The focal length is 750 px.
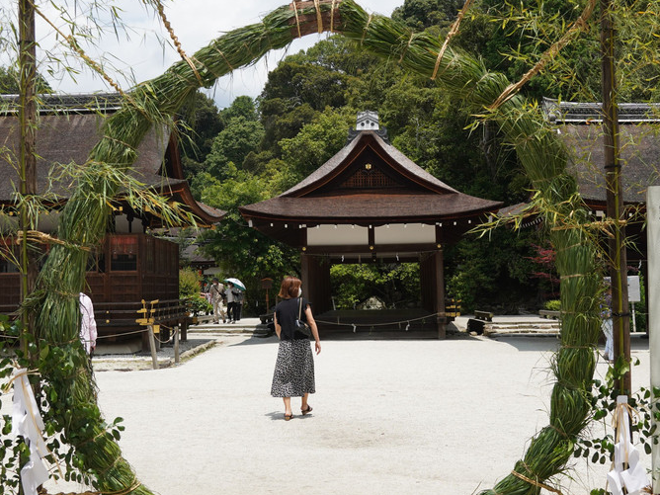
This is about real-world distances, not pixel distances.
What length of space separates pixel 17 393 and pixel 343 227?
1334cm

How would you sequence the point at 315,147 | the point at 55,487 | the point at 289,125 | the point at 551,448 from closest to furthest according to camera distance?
the point at 551,448 < the point at 55,487 < the point at 315,147 < the point at 289,125

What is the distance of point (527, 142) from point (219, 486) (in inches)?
119

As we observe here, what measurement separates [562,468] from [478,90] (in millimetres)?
2096

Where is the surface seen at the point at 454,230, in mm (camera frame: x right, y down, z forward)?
(2890, -391, 17093)

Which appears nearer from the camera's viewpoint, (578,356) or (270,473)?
(578,356)

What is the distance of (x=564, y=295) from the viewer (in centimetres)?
400

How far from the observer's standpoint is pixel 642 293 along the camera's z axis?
2355 centimetres

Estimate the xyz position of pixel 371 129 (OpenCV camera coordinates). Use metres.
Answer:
(1.02, -2.83, 17.84)

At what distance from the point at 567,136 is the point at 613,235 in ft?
2.08

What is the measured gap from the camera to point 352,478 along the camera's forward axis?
522 cm

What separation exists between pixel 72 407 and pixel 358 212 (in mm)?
12158

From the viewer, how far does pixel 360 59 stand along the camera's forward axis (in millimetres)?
37375

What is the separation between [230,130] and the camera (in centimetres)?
4407

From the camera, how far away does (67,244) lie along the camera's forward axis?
161 inches

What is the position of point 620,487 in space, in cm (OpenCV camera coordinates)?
(148, 122, 376)

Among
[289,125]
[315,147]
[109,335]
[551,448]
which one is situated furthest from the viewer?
[289,125]

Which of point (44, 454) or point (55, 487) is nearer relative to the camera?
point (44, 454)

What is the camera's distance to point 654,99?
414 centimetres

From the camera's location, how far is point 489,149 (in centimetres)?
2629

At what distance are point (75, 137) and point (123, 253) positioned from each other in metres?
3.43

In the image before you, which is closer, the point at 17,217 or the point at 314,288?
the point at 17,217

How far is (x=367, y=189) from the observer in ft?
55.9
